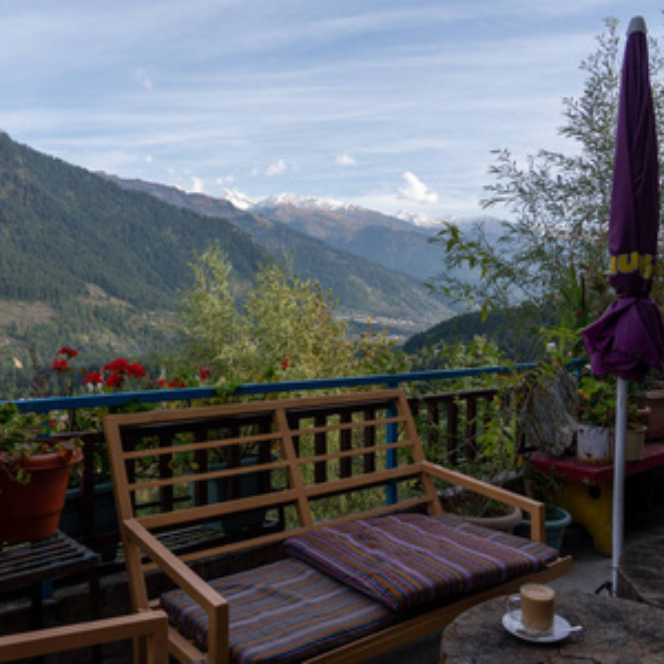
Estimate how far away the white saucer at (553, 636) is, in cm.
148.6
